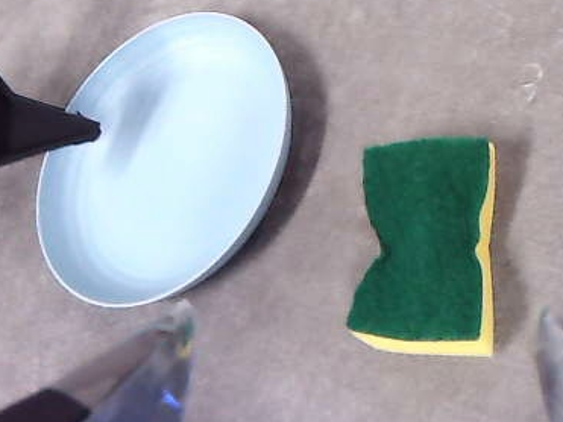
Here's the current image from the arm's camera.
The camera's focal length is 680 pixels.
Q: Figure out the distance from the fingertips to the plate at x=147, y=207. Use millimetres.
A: 346 mm.
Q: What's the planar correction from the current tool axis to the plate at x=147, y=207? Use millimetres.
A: Left by 143 mm; down by 98 mm.
